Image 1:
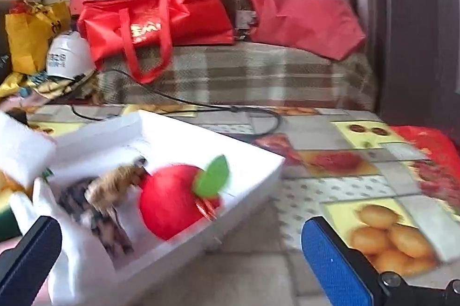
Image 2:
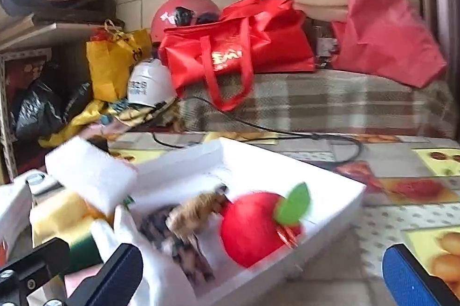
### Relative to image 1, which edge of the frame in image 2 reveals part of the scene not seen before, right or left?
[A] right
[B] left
[B] left

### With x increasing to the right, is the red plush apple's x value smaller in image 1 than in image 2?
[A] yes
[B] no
[A] yes

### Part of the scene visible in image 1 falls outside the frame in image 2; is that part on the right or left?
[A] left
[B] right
[B] right

